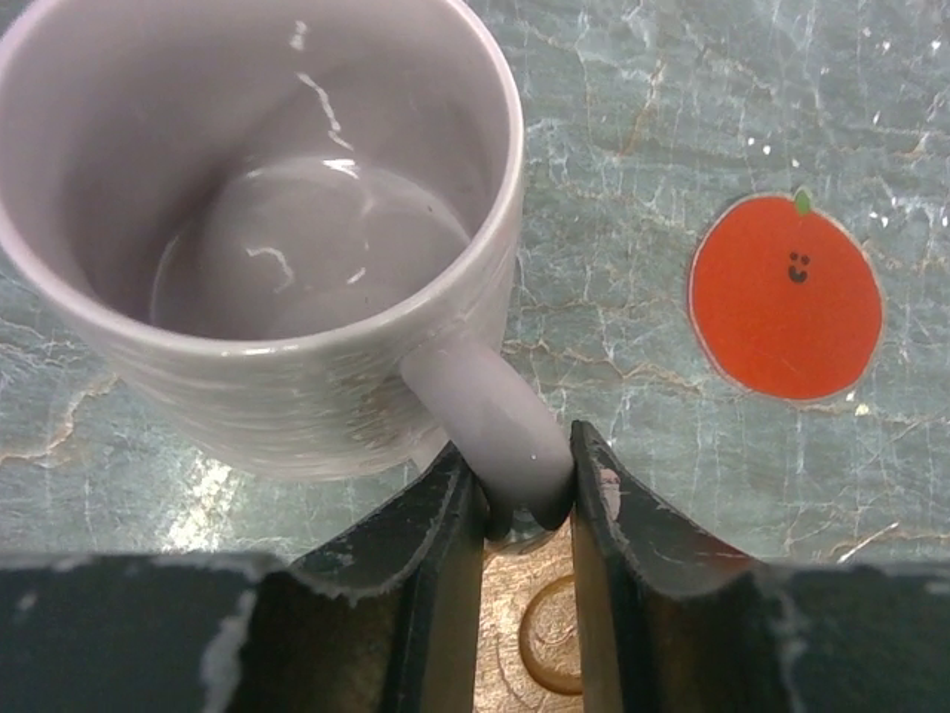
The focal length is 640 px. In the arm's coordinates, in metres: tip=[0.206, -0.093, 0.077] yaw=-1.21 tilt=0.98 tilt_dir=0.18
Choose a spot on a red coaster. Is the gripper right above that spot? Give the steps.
Red coaster: pixel (785, 290)
Spot straight below the gripper: (475, 427)
Offset right in the image ≈ 0.121 m
Offset up in the image ≈ 0.053 m
Image right, in the arm's axes = (cos(yaw), sin(yaw)) = (cos(-1.21), sin(-1.21)) = (0.353, -0.936)
Image up, in the arm's axes = (-sin(yaw), cos(yaw)) = (0.936, 0.353)
Move = offset right × image right + offset up × image up = 0.121 × (0.353, -0.936) + 0.053 × (0.936, 0.353) = (0.092, -0.095) m
Goal = tip + move = (0.206, -0.093) + (0.092, -0.095) = (0.298, -0.188) m
Length of the move = √(0.092² + (-0.095)²) = 0.132 m
Lined up (within 0.02 m)? 0.132 ≥ 0.02, so no
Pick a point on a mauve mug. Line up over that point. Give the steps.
Mauve mug: pixel (248, 156)
Spot straight below the gripper: (475, 427)
Offset right in the image ≈ -0.067 m
Offset up in the image ≈ 0.074 m
Image right, in the arm's axes = (cos(yaw), sin(yaw)) = (cos(-1.21), sin(-1.21)) = (0.353, -0.936)
Image up, in the arm's axes = (-sin(yaw), cos(yaw)) = (0.936, 0.353)
Move = offset right × image right + offset up × image up = -0.067 × (0.353, -0.936) + 0.074 × (0.936, 0.353) = (0.046, 0.089) m
Goal = tip + move = (0.206, -0.093) + (0.046, 0.089) = (0.252, -0.004) m
Length of the move = √(0.046² + 0.089²) = 0.100 m
Lined up before the move (within 0.02 m)? 0.100 ≥ 0.02, so no
